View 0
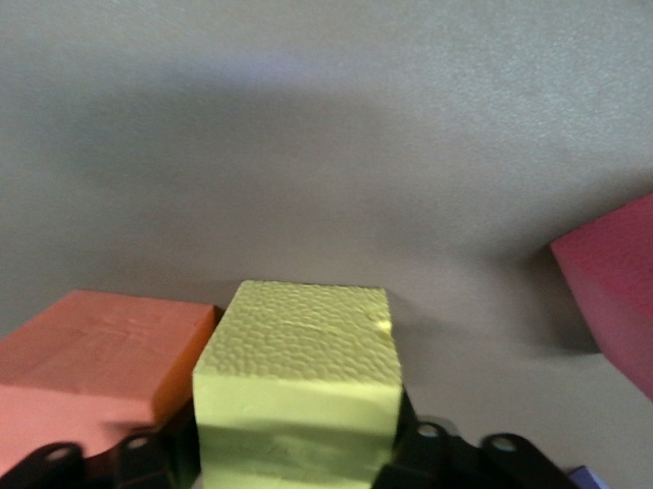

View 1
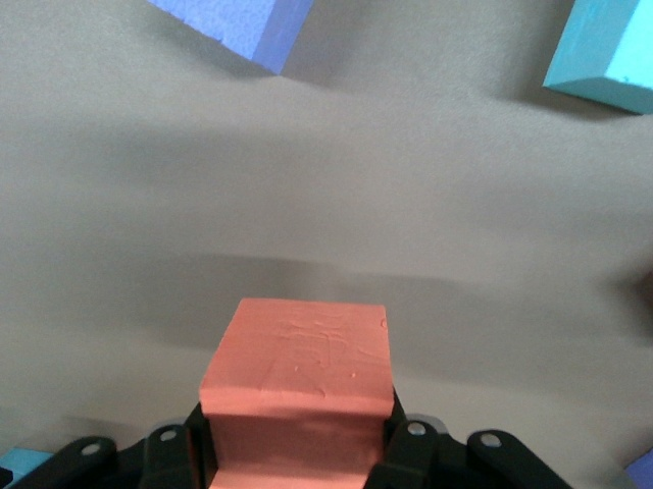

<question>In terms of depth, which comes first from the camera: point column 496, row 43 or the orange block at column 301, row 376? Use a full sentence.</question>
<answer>Of point column 496, row 43 and the orange block at column 301, row 376, the shallower in depth is the orange block at column 301, row 376.</answer>
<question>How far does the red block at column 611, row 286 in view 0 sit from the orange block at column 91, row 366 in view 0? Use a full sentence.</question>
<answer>distance from the orange block at column 91, row 366 in view 0 to the red block at column 611, row 286 in view 0 is roughly 6.3 in</answer>
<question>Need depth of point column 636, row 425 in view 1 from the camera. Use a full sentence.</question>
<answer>The depth of point column 636, row 425 in view 1 is 10.6 in.</answer>
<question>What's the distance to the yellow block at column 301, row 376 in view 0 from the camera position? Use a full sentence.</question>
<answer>The camera's distance to the yellow block at column 301, row 376 in view 0 comes out to 4.1 in.</answer>
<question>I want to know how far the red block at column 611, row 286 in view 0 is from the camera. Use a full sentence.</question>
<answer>From the lens, the red block at column 611, row 286 in view 0 is about 4.4 in away.</answer>
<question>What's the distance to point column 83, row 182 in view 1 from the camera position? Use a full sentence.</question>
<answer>The camera sees point column 83, row 182 in view 1 at a depth of 9.8 in.</answer>
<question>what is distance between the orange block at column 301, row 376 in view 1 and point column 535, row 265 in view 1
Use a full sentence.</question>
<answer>The 3D distance between the orange block at column 301, row 376 in view 1 and point column 535, row 265 in view 1 comes to 7.1 in.</answer>
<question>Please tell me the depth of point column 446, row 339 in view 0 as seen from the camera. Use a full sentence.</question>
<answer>The distance between the lens and point column 446, row 339 in view 0 is 6.5 in.</answer>
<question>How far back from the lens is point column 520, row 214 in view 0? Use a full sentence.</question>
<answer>Point column 520, row 214 in view 0 lies at roughly 5.7 in from the camera.</answer>
